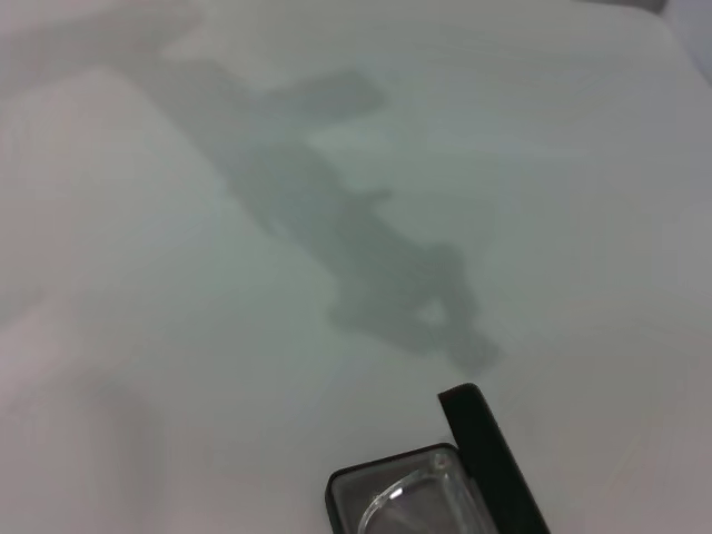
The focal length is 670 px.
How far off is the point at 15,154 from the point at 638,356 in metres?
0.391

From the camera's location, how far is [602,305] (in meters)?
0.419

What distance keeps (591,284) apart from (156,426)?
276 millimetres

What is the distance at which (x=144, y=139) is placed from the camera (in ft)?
1.463

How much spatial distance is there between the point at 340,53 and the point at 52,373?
13.80 inches

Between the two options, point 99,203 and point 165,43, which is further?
point 165,43

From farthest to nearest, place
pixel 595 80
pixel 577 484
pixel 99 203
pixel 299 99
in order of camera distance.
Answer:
pixel 595 80
pixel 299 99
pixel 99 203
pixel 577 484

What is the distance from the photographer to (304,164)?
0.459 m

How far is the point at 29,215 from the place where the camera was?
387 millimetres

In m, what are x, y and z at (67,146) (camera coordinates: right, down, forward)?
(-0.187, -0.077, 0.429)

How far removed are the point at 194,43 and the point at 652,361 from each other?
39.9 centimetres

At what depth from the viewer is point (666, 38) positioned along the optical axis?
682mm

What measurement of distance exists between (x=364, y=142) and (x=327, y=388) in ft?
0.690

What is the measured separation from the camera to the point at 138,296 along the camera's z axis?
362 millimetres

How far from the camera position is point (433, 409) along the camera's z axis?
1.145 ft

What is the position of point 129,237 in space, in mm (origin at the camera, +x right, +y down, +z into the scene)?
(-134, -18, 389)

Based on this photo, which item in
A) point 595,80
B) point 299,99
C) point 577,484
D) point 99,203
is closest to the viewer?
point 577,484

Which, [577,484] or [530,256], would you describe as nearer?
[577,484]

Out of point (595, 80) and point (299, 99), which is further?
point (595, 80)

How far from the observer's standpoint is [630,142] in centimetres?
55.4

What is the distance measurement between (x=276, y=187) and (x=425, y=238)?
0.103m

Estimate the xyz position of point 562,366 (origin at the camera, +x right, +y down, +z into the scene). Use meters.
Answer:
(0.112, 0.055, 0.380)

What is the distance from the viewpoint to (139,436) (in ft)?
1.026
